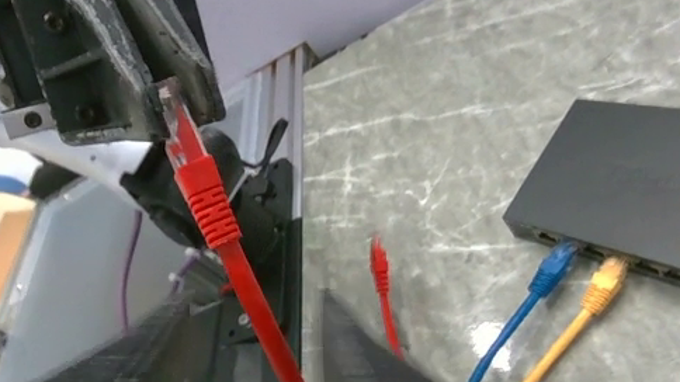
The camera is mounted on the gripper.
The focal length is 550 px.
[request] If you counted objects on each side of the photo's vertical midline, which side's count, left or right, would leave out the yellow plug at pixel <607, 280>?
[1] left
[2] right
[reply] [1] left
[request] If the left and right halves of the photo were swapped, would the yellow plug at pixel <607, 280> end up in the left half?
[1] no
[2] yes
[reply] [2] yes
